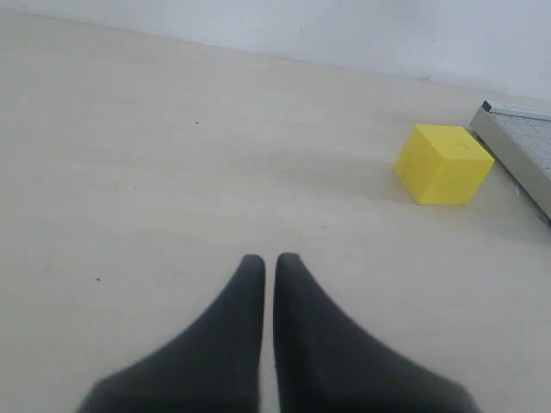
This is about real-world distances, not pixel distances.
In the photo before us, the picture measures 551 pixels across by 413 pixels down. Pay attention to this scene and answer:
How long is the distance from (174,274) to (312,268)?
109 mm

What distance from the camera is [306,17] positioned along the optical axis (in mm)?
649

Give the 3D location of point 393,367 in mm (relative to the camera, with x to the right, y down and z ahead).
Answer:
(17, 27, 63)

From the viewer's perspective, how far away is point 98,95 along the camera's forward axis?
481mm

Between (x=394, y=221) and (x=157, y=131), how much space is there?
26.0 cm

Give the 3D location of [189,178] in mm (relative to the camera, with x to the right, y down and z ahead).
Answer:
(-79, -8, 398)

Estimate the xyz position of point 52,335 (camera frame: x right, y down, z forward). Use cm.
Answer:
(-13.4, 9.0, 25.8)

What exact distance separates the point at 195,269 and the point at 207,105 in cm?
25.5

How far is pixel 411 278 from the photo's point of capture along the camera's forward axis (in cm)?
35.5

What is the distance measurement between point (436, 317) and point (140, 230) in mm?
240

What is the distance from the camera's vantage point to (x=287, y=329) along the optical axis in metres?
0.09

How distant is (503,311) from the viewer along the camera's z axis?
1.134ft

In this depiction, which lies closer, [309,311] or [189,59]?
[309,311]

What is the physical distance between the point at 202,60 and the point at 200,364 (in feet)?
1.96

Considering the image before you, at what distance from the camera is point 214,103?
0.52 m

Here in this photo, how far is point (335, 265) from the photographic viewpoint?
0.35 m

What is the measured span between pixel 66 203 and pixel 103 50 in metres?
0.31

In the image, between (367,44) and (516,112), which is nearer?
(516,112)

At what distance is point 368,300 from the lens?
327mm

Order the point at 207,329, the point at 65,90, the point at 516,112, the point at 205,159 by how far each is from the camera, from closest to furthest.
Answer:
the point at 207,329 < the point at 205,159 < the point at 65,90 < the point at 516,112

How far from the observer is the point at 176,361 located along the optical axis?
0.06 m

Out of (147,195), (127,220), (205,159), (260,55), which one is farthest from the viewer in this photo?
(260,55)

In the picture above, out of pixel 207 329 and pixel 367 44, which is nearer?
pixel 207 329
